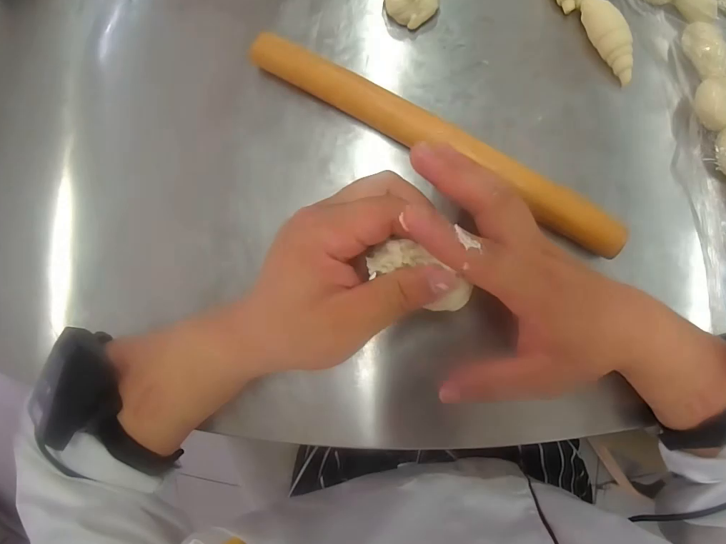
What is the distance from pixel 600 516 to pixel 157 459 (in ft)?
0.98

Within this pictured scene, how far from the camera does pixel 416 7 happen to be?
0.915 ft

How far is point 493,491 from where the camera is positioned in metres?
0.30

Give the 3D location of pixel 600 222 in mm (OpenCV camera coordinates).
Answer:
(152, -30, 251)

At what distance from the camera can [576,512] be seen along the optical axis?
258 millimetres

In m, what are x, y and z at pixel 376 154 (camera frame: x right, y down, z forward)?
(0.008, -0.079, 0.291)

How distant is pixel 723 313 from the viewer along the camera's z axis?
0.27 m

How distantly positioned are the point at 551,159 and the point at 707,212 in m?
0.15

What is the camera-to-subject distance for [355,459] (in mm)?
464

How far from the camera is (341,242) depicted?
0.642 feet

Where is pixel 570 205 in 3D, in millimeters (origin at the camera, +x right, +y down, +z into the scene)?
(131, -41, 253)

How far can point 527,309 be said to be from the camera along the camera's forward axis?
199 mm

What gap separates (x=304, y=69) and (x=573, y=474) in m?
0.50

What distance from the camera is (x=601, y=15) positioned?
0.27m

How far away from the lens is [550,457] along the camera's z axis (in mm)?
428
